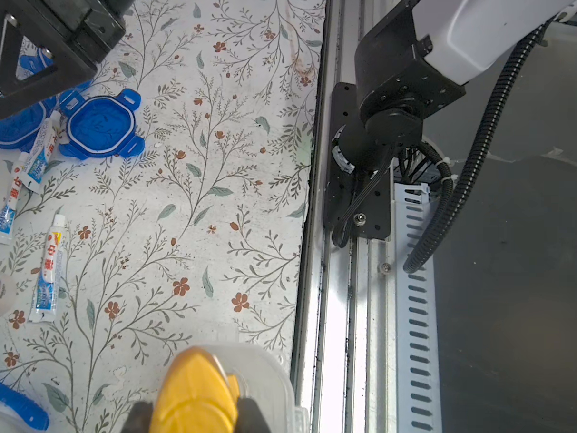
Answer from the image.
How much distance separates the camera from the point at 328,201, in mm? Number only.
385
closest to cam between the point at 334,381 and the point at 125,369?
point at 125,369
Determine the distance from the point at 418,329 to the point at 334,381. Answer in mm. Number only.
101
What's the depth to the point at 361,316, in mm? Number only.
352
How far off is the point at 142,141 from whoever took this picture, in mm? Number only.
363
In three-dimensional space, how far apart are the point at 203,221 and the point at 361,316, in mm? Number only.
189
